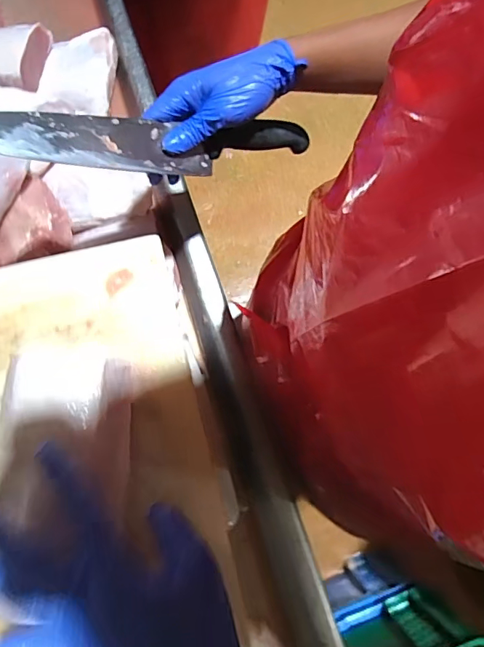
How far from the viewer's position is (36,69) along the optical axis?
1.794 feet

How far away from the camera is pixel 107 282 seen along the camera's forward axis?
415 millimetres

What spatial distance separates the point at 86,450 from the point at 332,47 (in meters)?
0.377

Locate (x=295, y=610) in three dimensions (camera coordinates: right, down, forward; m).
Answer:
(0.041, 0.276, 0.580)

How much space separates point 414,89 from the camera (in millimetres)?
212

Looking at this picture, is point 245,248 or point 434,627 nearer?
point 434,627

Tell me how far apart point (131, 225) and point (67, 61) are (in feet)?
0.875

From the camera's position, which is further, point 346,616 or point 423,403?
point 346,616

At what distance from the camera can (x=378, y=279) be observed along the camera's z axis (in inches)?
9.23

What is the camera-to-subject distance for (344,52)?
37.9 centimetres

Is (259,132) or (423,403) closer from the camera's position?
(423,403)

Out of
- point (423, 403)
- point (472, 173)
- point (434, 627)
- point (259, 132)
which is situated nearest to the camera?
point (472, 173)

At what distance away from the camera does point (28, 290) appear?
15.96 inches

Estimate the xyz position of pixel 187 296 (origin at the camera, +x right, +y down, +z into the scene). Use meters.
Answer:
(-0.073, -0.042, 0.583)

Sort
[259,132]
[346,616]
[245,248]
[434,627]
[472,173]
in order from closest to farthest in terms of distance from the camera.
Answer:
[472,173], [259,132], [434,627], [346,616], [245,248]

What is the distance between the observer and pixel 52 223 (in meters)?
0.517

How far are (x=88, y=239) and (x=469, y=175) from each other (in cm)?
45.5

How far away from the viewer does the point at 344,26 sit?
38.0 cm

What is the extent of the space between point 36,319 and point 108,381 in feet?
0.337

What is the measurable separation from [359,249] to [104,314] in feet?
0.822

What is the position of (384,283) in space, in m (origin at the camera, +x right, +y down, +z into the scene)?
(0.062, -0.023, 0.232)

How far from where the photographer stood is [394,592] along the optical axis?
1201mm

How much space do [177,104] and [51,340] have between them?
23.9 centimetres
